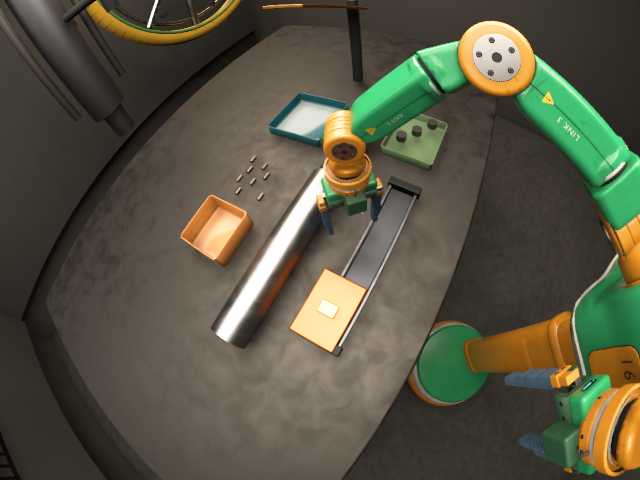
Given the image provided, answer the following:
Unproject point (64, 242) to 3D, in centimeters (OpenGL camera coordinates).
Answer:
(-207.2, -2.0, -148.8)

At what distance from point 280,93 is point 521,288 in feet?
5.126

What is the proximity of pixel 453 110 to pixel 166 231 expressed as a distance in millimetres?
931

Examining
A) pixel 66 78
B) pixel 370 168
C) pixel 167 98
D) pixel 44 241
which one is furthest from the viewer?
pixel 167 98

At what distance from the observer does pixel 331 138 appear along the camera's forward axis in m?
0.296

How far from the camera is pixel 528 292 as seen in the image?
1.207 meters

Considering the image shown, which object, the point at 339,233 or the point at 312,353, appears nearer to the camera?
the point at 312,353

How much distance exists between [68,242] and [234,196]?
79.76 inches

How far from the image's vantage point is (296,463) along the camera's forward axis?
1.298 ft

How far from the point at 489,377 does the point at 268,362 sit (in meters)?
1.225

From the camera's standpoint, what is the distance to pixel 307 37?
1.049 metres

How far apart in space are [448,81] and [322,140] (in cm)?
24.6

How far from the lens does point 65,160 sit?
122.6 centimetres

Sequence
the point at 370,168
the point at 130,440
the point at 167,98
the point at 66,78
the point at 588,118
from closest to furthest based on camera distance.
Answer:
1. the point at 588,118
2. the point at 370,168
3. the point at 130,440
4. the point at 66,78
5. the point at 167,98

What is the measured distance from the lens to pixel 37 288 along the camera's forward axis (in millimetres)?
1308

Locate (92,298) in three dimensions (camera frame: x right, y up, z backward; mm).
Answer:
(-708, -182, -615)

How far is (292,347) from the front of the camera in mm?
499

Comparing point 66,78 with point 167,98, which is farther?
point 167,98

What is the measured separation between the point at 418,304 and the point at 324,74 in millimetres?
844

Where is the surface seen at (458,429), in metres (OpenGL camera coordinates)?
(0.692, -0.947, -0.989)

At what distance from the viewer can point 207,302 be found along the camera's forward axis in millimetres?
563

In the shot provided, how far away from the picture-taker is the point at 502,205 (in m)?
1.452

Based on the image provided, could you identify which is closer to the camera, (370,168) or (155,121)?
(370,168)
